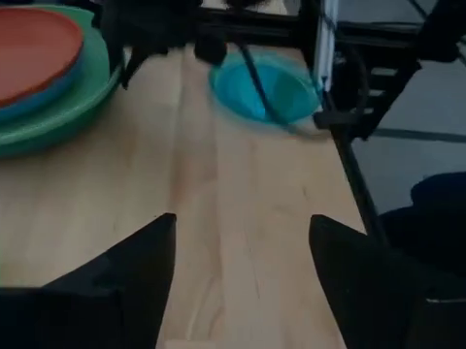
Please say distance from gripper finger tip until the cyan plate seen at (240, 91).
approximately 0.359 m

